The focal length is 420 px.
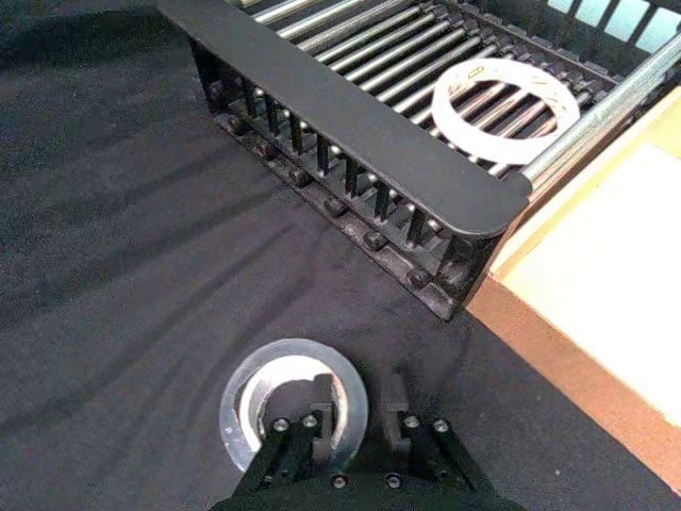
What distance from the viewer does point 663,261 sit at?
23.4 cm

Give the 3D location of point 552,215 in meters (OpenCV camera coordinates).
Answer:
(0.103, -0.023, 0.206)

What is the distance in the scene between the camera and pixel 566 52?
0.312 m

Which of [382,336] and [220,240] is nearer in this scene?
[382,336]

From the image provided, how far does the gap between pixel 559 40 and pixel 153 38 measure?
0.326 m

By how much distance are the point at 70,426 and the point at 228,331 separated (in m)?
0.079

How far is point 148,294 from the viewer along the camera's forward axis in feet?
0.726

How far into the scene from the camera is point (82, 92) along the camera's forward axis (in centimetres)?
31.4

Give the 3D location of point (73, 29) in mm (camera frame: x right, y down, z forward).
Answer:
(-234, -203, 362)

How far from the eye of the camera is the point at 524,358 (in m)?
0.203

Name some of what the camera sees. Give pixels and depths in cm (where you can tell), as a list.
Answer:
- silver tape (293, 352): 19.2 cm
- white tape (452, 106)
- black box (351, 128): 16.4 cm
- brown box (607, 257): 23.5 cm

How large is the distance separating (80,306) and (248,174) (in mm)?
122

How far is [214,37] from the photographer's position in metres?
0.201

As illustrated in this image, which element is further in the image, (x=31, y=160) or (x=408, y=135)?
(x=31, y=160)

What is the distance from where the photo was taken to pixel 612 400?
172mm

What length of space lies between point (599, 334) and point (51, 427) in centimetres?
26.3

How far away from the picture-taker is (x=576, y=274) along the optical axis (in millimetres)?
229

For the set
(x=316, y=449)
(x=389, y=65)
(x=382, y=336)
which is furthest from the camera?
(x=389, y=65)
